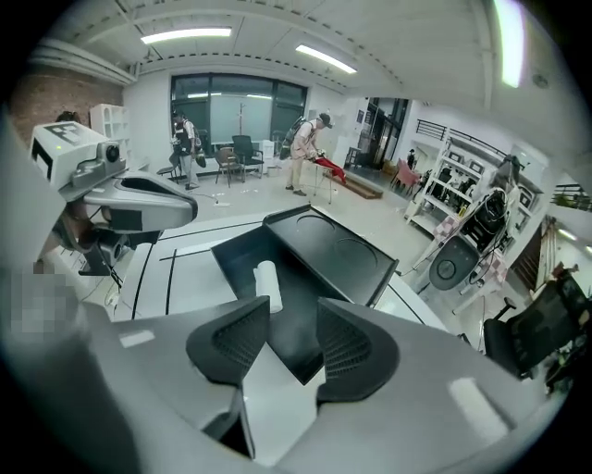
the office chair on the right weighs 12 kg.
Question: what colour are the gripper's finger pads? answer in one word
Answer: black

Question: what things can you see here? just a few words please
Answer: gripper, open box, people, chairs, shelves

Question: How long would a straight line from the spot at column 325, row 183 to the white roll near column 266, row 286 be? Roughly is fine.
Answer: approximately 3.6 metres

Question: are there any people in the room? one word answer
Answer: yes

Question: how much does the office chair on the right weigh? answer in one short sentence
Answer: the office chair on the right weighs 12 kg.

